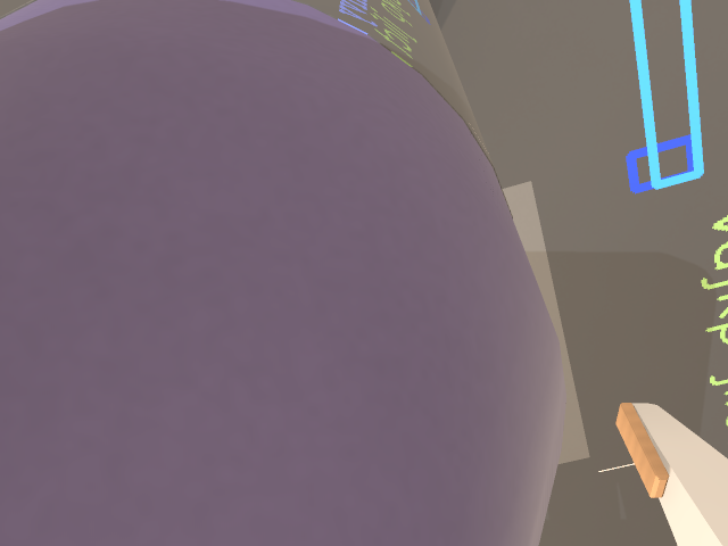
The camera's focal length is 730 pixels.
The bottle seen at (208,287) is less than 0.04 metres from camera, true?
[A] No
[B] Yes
B

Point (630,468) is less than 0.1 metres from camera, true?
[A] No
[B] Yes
A

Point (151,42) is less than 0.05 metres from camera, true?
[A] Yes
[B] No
A

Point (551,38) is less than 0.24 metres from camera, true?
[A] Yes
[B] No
A

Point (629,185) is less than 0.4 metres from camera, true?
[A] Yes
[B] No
A

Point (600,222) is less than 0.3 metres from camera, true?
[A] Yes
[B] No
A

